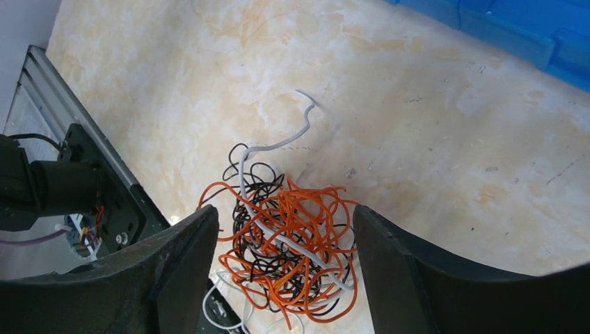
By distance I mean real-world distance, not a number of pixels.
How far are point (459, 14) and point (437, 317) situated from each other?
0.457 ft

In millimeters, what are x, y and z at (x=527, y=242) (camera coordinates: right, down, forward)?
(128, 40, 164)

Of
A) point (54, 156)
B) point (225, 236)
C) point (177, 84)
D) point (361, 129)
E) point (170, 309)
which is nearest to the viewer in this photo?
point (170, 309)

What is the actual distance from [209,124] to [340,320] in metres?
0.20

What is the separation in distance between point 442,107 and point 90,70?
0.44 m

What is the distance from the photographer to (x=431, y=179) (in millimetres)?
189

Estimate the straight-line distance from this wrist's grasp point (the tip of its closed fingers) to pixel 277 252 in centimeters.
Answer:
6.2

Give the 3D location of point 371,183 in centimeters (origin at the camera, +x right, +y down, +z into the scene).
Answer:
(5.3, 1.0, 20.8)

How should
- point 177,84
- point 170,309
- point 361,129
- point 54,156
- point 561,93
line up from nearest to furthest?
point 170,309 → point 561,93 → point 361,129 → point 177,84 → point 54,156

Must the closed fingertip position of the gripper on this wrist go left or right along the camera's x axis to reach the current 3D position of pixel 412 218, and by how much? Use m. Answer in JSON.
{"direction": "right", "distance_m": 0.080}

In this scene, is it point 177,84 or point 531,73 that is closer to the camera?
point 531,73

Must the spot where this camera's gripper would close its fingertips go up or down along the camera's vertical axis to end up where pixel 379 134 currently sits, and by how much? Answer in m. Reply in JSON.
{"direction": "up", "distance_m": 0.044}

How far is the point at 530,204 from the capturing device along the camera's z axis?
0.16 meters

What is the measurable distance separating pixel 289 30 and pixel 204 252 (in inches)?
7.56

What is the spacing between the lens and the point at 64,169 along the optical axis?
0.33 m

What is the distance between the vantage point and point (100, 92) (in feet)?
1.27

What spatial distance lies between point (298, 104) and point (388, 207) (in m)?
0.10

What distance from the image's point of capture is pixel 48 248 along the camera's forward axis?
446mm

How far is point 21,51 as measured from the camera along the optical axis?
49.3 centimetres

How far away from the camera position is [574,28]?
0.11 m

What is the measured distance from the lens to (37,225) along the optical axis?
0.46 metres

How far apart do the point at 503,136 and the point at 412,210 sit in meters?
0.07

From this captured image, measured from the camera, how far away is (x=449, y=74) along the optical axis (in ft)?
0.60

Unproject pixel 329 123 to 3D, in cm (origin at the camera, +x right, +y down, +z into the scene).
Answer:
(2.5, -3.4, 22.4)

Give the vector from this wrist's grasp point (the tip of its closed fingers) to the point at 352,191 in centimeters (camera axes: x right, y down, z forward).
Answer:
(4.5, -0.5, 6.6)

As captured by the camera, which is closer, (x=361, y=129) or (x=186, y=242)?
(x=186, y=242)

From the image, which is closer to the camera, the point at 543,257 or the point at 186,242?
the point at 186,242
